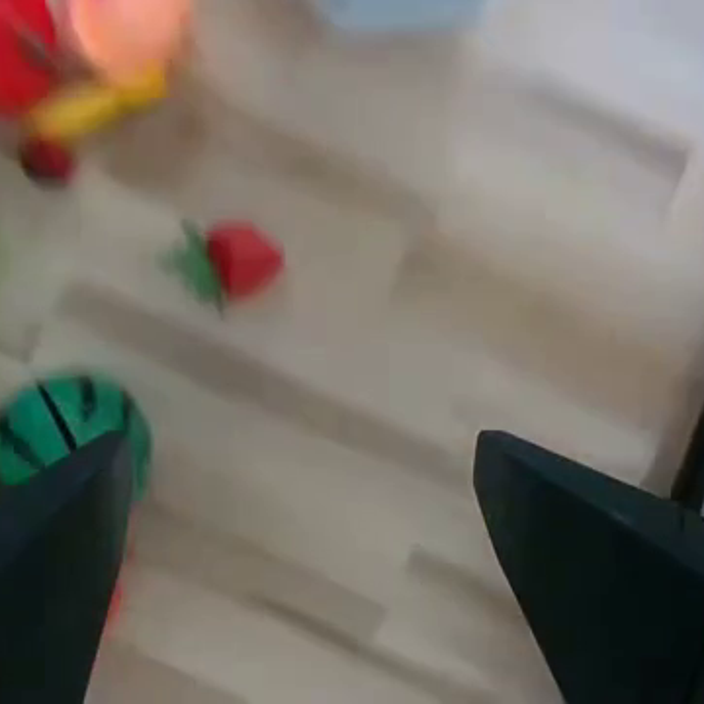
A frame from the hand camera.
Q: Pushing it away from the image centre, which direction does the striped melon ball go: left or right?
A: left
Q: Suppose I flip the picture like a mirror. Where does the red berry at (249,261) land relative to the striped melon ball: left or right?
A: left
